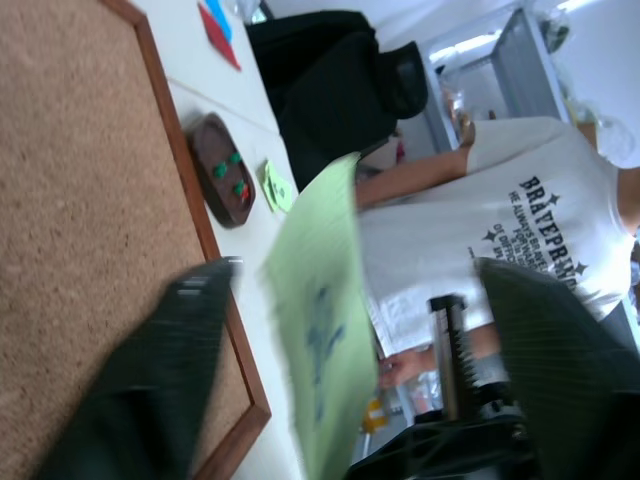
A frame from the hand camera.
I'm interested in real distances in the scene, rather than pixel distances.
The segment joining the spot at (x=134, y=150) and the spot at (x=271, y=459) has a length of 22.8 centimetres.
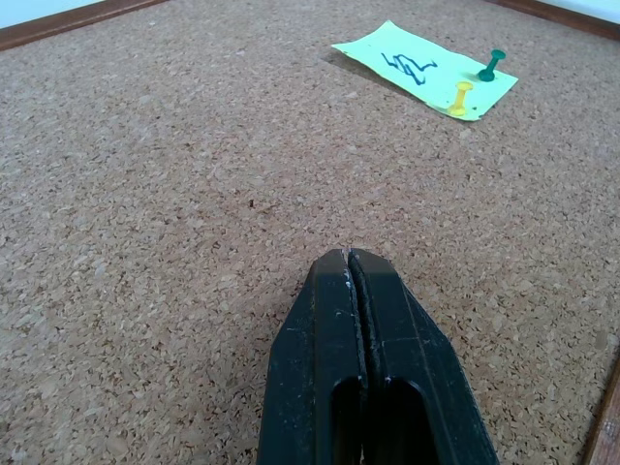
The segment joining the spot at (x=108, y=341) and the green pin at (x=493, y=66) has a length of 18.9 centimetres.
